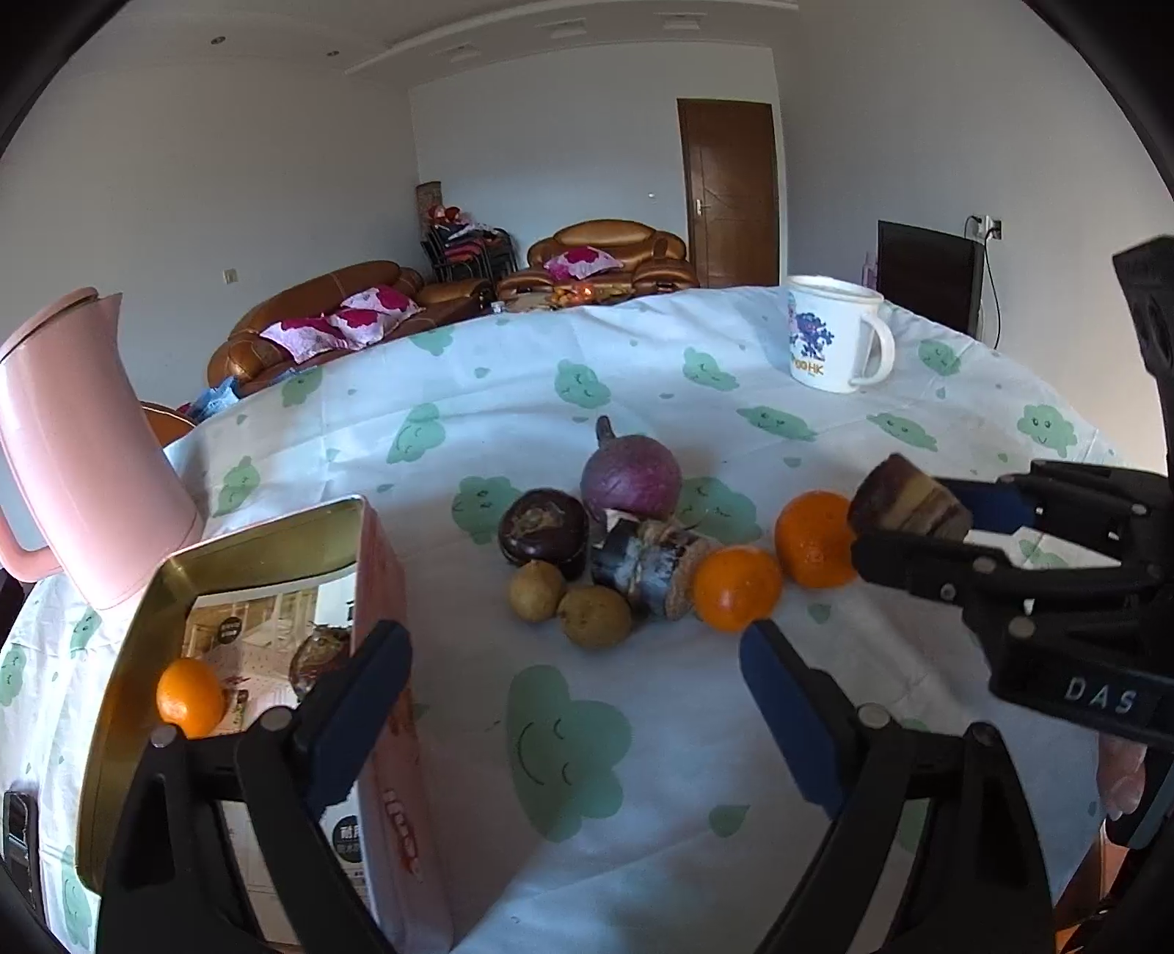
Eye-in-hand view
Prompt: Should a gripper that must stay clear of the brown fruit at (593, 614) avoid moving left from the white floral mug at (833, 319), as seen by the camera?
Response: yes

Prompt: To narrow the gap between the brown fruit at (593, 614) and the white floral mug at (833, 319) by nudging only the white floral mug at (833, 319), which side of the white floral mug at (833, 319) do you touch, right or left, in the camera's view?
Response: right

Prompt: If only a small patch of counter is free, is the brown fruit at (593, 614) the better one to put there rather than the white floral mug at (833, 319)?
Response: yes

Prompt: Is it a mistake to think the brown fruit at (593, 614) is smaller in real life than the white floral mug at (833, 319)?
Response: no

